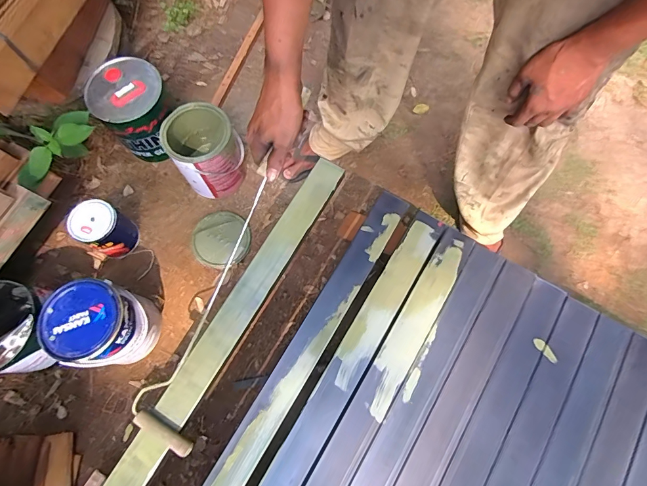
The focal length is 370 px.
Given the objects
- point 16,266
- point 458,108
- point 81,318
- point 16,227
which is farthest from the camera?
point 458,108

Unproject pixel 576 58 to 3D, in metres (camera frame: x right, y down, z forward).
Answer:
(0.326, -0.237, 0.478)

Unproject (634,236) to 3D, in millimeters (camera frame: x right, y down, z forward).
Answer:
(805, -18, 962)

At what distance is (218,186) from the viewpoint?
0.97 meters

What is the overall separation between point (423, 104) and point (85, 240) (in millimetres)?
971

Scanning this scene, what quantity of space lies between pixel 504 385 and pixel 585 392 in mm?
133

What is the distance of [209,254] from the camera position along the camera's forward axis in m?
0.97

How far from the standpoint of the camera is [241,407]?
0.86 meters

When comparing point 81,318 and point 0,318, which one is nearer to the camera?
point 81,318

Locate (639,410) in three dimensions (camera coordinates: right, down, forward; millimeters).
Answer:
(516, 272, 605)

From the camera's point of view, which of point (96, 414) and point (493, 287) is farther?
point (96, 414)

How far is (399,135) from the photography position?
1.08 m

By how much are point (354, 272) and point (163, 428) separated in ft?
1.32

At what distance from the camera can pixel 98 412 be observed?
2.843 ft

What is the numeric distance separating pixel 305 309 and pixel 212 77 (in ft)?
2.55

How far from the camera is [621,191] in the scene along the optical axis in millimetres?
1011

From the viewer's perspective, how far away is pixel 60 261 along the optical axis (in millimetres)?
976

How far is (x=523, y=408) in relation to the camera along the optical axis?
1.981ft

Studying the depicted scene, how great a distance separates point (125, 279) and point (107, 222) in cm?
16.3

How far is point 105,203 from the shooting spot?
88.8 centimetres

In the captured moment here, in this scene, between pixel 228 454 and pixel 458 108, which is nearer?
pixel 228 454

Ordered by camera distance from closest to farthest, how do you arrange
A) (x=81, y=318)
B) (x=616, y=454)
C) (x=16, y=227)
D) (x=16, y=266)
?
(x=616, y=454), (x=81, y=318), (x=16, y=227), (x=16, y=266)

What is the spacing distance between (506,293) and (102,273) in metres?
0.94
